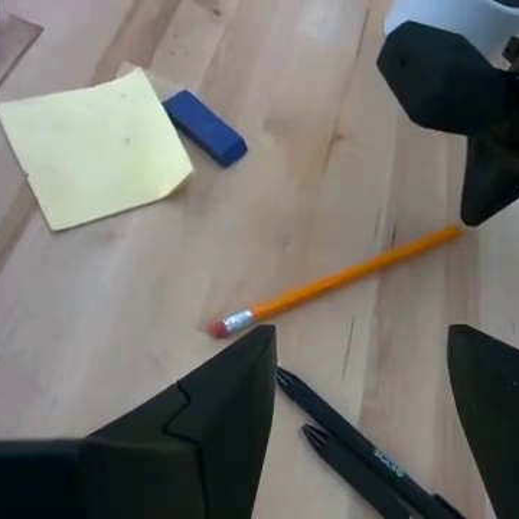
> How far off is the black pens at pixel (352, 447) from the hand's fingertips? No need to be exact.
13cm in a straight line.
